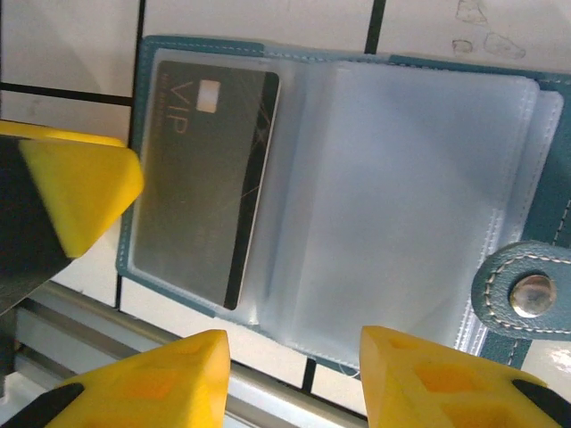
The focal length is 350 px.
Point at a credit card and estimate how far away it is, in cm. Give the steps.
Pixel: (207, 142)
Opposite edges: (180, 287), (219, 67)
Span in the image = √((219 - 180)² + (287 - 67)²) = 223 px
Real span ≈ 8.7 cm
Depth = focal length × real span / span in the image = 350 × 8.7 / 223 = 13.7 cm
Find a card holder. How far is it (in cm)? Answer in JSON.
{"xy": [401, 173], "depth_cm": 10.4}
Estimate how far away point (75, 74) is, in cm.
16.6
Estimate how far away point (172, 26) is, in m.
0.142
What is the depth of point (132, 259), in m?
0.157
